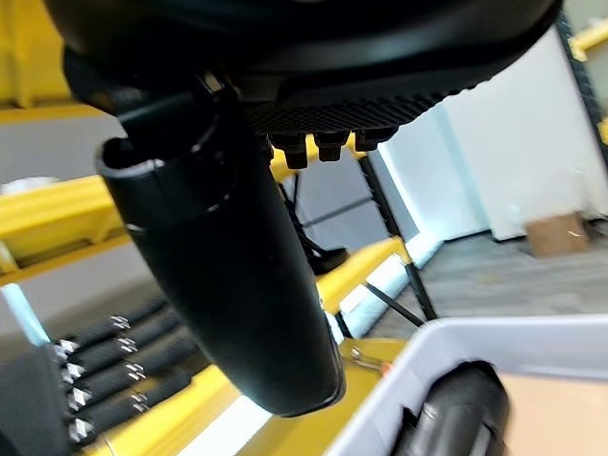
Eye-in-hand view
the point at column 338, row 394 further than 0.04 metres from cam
yes
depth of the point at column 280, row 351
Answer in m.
roughly 0.072 metres
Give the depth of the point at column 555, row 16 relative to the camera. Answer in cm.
roughly 5.0 centimetres
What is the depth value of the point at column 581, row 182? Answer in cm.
roughly 145.0 centimetres
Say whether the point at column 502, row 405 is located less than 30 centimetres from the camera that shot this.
no
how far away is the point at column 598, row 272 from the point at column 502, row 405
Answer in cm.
roughly 128.5 centimetres
